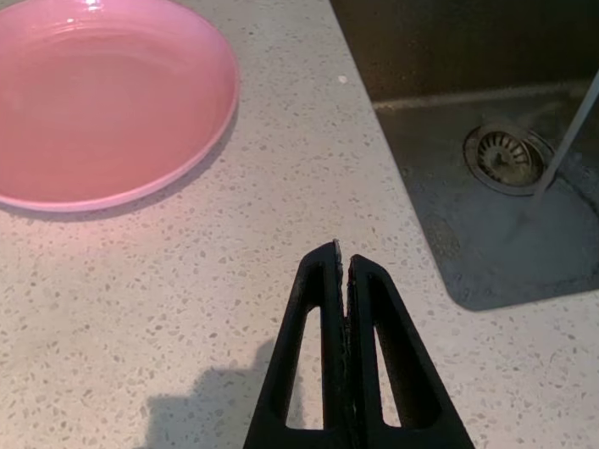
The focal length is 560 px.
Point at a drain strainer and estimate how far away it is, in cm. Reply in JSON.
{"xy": [507, 152], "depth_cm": 68.5}
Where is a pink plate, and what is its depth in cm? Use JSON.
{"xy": [78, 91], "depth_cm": 37.7}
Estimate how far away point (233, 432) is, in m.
0.273
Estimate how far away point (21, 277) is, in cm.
30.7
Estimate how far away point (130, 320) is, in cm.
29.8
